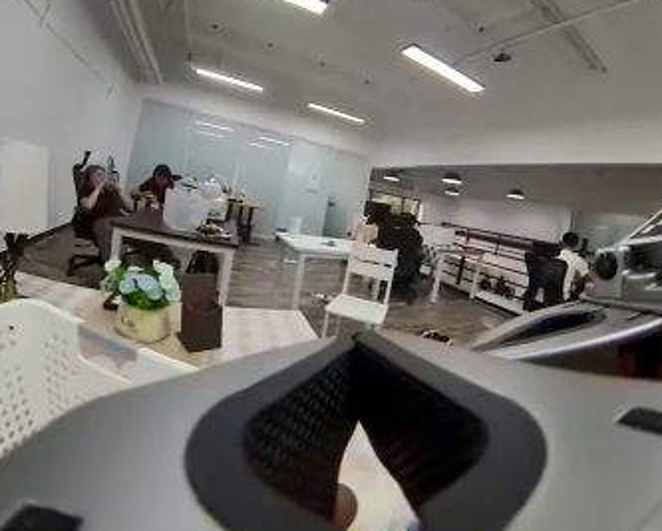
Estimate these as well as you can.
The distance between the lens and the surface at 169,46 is 3989mm.
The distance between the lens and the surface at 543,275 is 2655mm.
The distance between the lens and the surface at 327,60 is 4262mm.
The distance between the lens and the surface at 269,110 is 4916mm.
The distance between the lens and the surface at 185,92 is 4476mm.
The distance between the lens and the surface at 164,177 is 2737mm.
